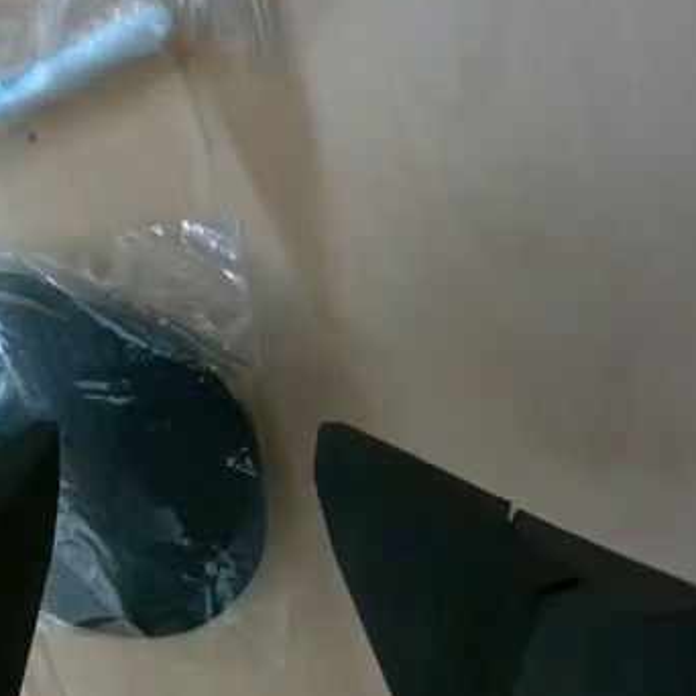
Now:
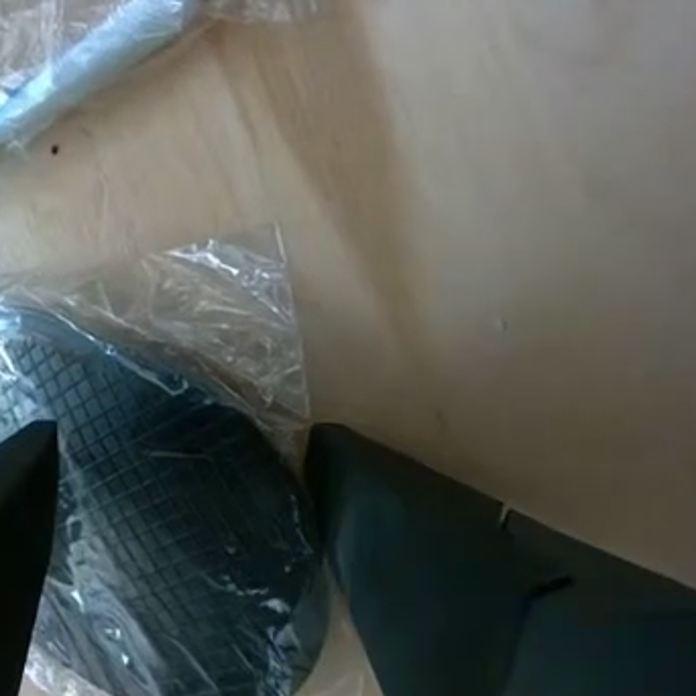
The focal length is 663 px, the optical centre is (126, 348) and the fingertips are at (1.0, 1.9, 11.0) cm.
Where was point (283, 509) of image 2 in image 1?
[235, 443]
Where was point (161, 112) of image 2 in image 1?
[132, 115]
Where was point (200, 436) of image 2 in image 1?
[167, 384]
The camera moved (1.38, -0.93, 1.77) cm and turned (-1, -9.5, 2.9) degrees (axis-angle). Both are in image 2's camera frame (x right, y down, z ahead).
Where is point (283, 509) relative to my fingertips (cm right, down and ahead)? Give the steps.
Same point in image 1: (235, 443)
Lens distortion: small
Corrected for the turn = (235, 443) rotated by (1, 9.5, -2.9) degrees = (356, 426)
Parallax in y = 426 - 509 = -83 px
Pixels from centre = 426 - 348 = 78 px
Depth = (focal length × move down - pixels from centre × move ahead) / parallax = (663 × (-0.93) - 78 × 1.77) / (-83) = (-616.59 - 138.06) / (-83) = -754.65 / (-83) = 9.1 cm
Right of the camera = (x - centre x) × depth / focal length = (283 - 126) × 9.1 / 663 = 2.2 cm
Down from the camera = (y - centre y) × depth / focal length = (509 - 348) × 9.1 / 663 = 2.2 cm
From the fingertips = (right, down, depth) - fingertips = (2.2, 2.2, 9.1) - (1.0, 1.9, 11.0) = (1.2, 0.3, -1.9) cm
Between the fingers? yes
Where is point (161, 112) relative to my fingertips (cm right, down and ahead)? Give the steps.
Same point in image 1: (132, 115)
Lens distortion: small
Corrected for the turn = (132, 115) rotated by (1, 9.5, -2.9) degrees = (231, 96)
Parallax in x = 231 - 161 = 70 px
Pixels from centre = 231 - 126 = 105 px
Depth = (focal length × move right - pixels from centre × move ahead) / parallax = (663 × 1.38 - 105 × 1.77) / 70 = (914.94 - 185.85) / 70 = 729.09 / 70 = 10.4 cm
Right of the camera = (x - centre x) × depth / focal length = (161 - 126) × 10.4 / 663 = 0.5 cm
Down from the camera = (y - centre y) × depth / focal length = (112 - 348) × 10.4 / 663 = -3.7 cm
From the fingertips = (right, down, depth) - fingertips = (0.5, -3.7, 10.4) - (1.0, 1.9, 11.0) = (-0.5, -5.6, -0.6) cm
Between the fingers? no
